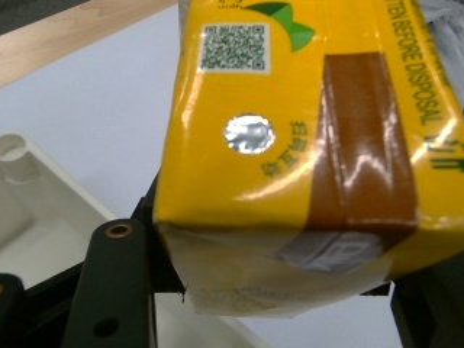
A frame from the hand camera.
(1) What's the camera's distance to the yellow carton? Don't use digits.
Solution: five centimetres
